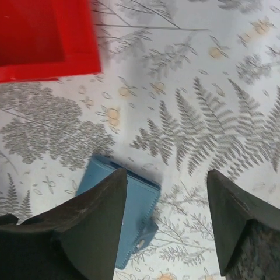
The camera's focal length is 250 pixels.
Q1. Tell me how far the end effector's fingertips are from the card holder @ [143, 201]. Roughly is fine.
A1. I estimate 99 millimetres.

